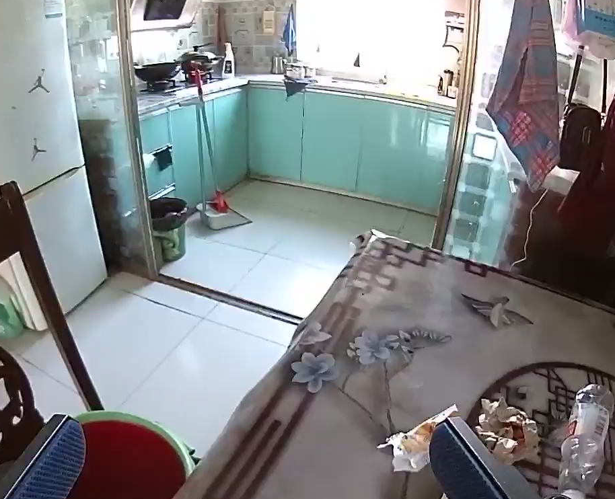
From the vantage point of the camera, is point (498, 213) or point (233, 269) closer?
point (498, 213)

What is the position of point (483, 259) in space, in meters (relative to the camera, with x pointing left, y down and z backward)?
(-0.594, 0.023, -1.304)

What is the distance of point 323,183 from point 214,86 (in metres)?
1.014

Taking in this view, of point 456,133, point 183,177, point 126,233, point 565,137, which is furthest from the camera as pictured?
point 183,177

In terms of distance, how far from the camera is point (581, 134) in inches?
36.14

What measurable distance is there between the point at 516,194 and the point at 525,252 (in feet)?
0.597

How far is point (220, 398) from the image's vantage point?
1331 millimetres

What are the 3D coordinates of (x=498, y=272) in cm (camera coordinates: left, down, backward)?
(-37.0, 3.5, -73.6)

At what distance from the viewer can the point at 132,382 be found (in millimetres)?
1349

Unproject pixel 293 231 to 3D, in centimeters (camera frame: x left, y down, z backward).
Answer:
(7.9, -10.4, -240.0)

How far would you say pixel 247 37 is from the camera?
10.156ft

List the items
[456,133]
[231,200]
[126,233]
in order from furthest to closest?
[231,200], [126,233], [456,133]

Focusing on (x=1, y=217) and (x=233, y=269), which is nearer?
(x=1, y=217)

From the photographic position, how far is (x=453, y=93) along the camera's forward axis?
2636 millimetres

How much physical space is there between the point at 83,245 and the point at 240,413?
1563 mm

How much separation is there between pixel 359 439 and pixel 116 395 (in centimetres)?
118.8

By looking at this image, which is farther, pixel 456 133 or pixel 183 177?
pixel 183 177

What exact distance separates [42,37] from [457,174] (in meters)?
1.547

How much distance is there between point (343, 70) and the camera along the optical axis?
2.841m

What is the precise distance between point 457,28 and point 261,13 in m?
1.524

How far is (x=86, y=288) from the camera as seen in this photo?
173.4 centimetres

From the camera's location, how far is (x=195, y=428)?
1211 mm

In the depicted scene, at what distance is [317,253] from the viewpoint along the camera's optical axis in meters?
2.210
